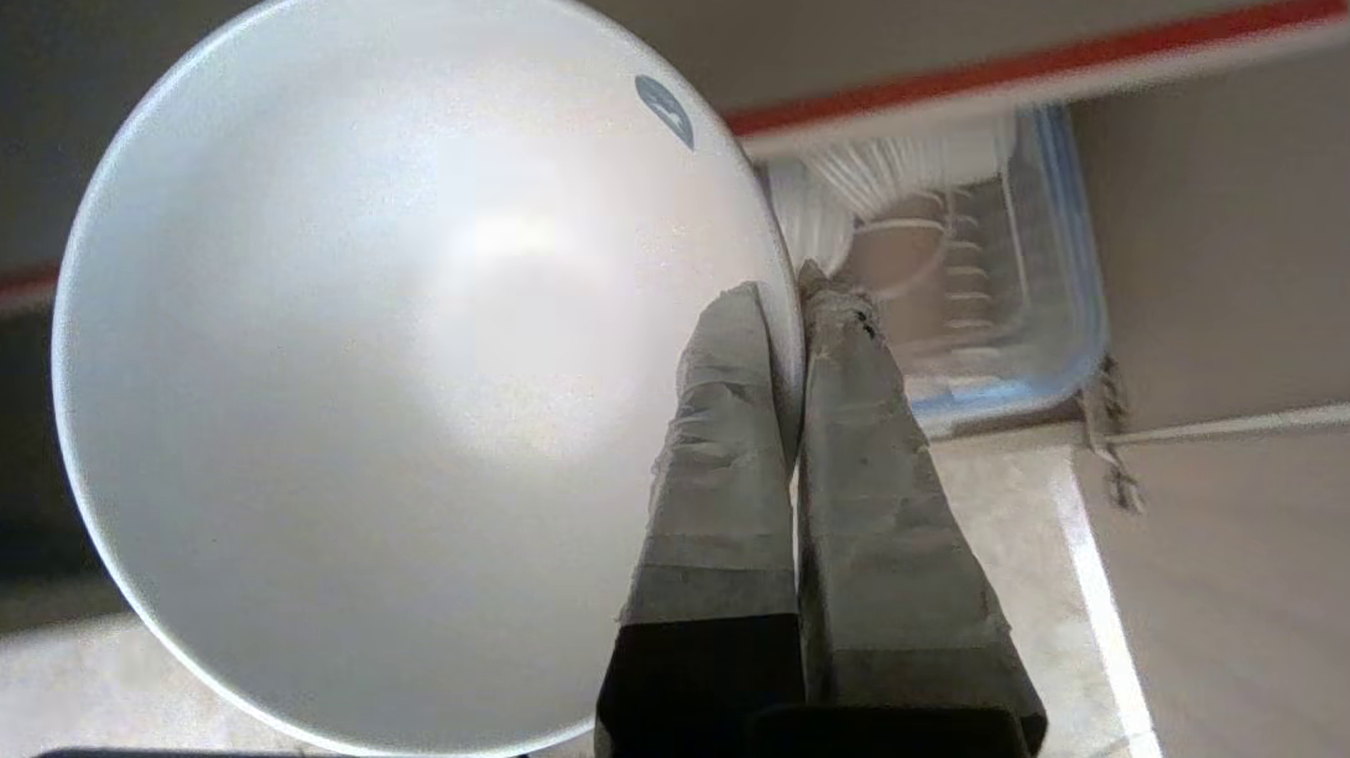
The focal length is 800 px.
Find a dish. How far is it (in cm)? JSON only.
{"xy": [392, 357], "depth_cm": 16.1}
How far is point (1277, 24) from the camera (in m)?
0.21
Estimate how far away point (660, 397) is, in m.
0.16
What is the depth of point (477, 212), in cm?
15.8
